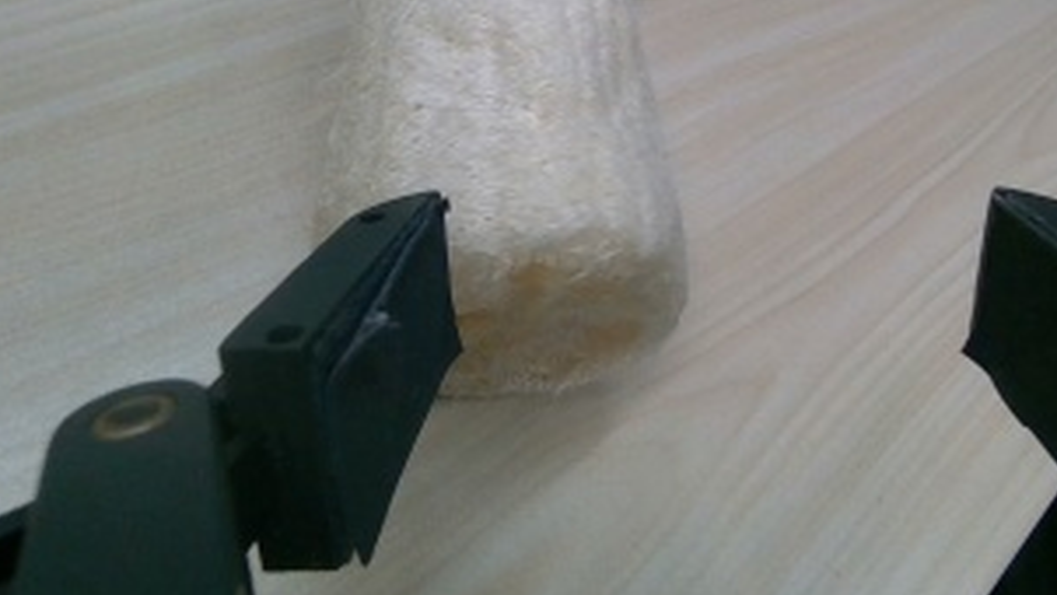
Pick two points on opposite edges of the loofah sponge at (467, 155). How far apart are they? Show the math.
True span ≈ 5.6 cm
Endpoints: (330, 155), (663, 155)
Span in pixels = 663 − 330 = 333 px
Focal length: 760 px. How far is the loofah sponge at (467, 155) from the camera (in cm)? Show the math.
Depth = focal length × true span ÷ span in pixels = 760 × 5.6 ÷ 333 = 12.8 cm
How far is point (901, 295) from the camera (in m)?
0.21
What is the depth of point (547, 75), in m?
0.13
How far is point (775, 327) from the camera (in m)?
0.19
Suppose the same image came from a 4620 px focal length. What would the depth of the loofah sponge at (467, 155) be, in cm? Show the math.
Depth = focal length × true span ÷ span in pixels = 4620 × 5.6 ÷ 333 = 77.7 cm
